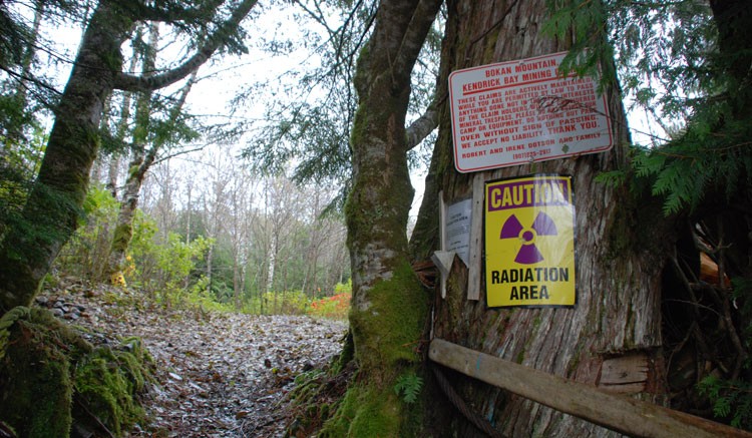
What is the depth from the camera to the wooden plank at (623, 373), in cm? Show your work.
Edge pixels: (599, 373), (649, 373)
True size across the view: about 21.8 cm
Size in the image = 649 - 599 = 50 px
Focal length: about 450 px
Distance = focal length * true size / size in the image = 450 * 21.8 / 50 = 196.2 cm
